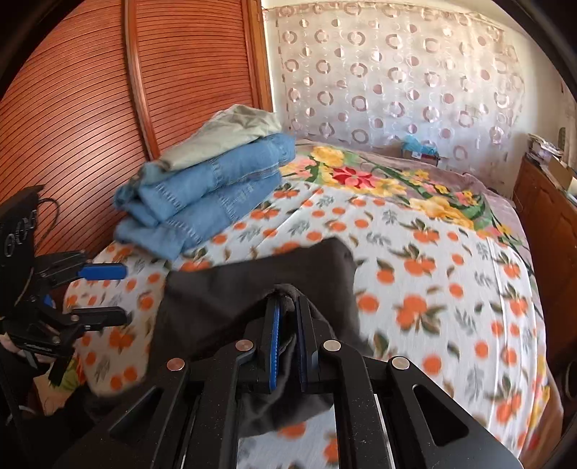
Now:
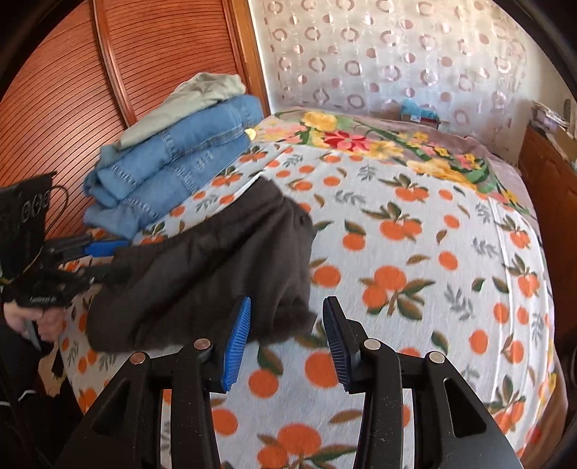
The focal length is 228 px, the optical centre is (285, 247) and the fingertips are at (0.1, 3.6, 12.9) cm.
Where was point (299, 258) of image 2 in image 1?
[348, 287]
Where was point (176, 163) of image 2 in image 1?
[219, 192]
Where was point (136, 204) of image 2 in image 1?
[181, 227]
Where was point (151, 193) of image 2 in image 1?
[197, 218]
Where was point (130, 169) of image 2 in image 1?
[176, 192]
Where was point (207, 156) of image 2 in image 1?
[247, 189]
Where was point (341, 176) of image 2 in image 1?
[369, 219]
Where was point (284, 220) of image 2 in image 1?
[332, 255]
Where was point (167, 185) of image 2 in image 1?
[212, 213]
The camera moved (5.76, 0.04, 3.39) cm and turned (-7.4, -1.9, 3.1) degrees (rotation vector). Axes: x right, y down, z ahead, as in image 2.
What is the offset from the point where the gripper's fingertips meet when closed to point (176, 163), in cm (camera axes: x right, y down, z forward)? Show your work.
Match in image 1: (219, 192)
Lens distortion: too large to triangulate
Depth by eye: about 26.2 cm
Right of the camera: about -14.6 cm
Down from the camera: about -11.1 cm
Offset = (right, down, depth) - fingertips = (-14.6, -11.1, 26.2) - (0.1, 3.6, 12.9) = (-14.7, -14.7, 13.3) cm
Between the fingers? no
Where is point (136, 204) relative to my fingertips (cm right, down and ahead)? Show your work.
Match in image 1: (181, 227)
Lens distortion: too large to triangulate
Depth by eye: about 22.8 cm
Right of the camera: about -18.1 cm
Down from the camera: about -5.3 cm
Offset = (right, down, depth) - fingertips = (-18.1, -5.3, 22.8) - (0.1, 3.6, 12.9) = (-18.2, -8.9, 9.9) cm
Between the fingers? no
